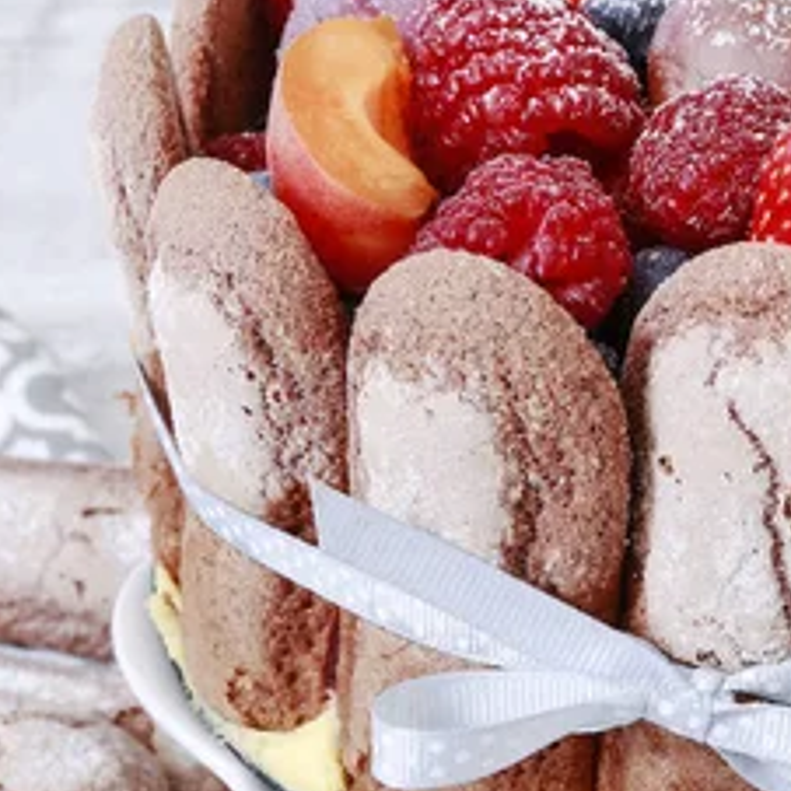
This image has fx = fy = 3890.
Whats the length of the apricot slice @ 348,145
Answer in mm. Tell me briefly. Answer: Looks like 38 millimeters.
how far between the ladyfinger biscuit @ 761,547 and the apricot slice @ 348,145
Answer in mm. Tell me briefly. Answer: I'd say 87 millimeters.
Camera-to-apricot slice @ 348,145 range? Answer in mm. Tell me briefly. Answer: About 550 millimeters from the camera.
